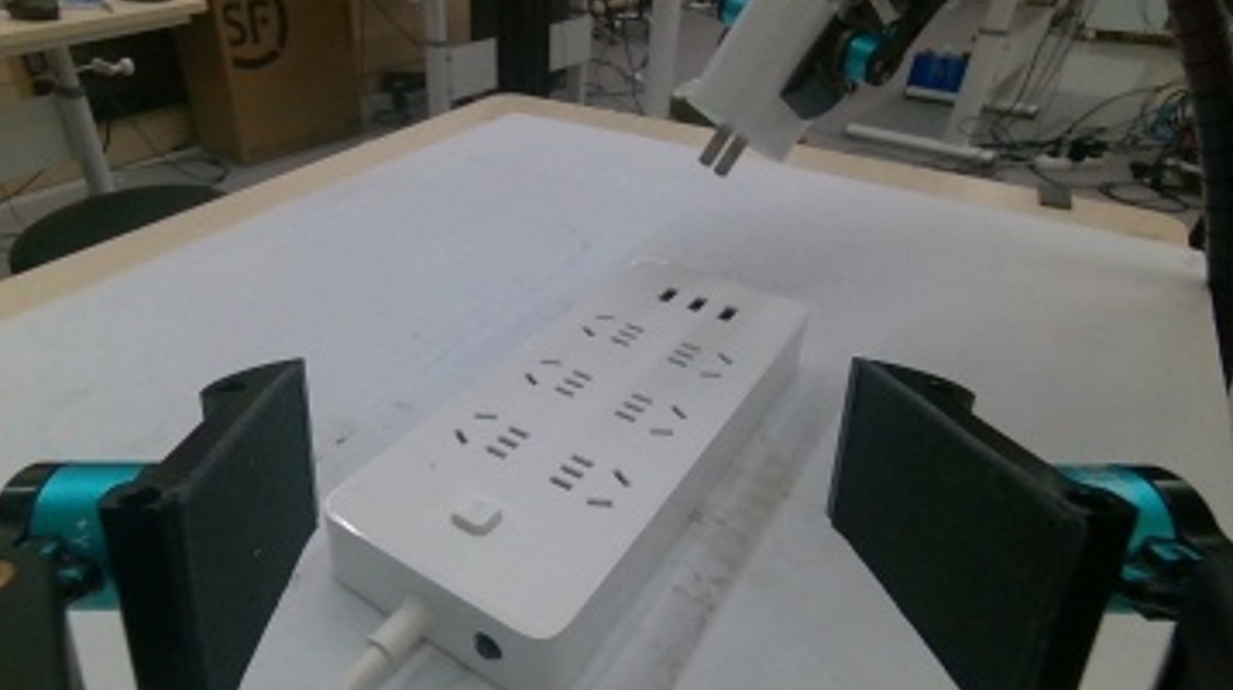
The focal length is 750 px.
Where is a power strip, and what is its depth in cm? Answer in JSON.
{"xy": [510, 520], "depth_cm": 22.3}
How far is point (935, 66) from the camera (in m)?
2.949
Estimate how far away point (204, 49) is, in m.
2.349
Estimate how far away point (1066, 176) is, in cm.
236.8
